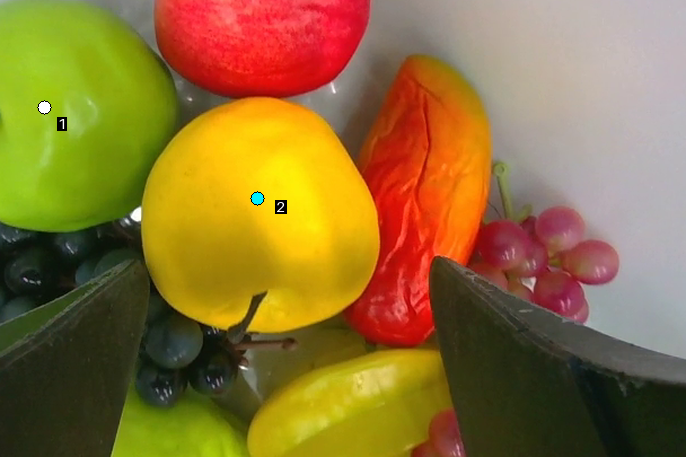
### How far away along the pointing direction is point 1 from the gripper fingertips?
Approximately 2.9 cm.

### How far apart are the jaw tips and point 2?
Around 2.8 cm to point 2.

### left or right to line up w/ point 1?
Point 1? left.

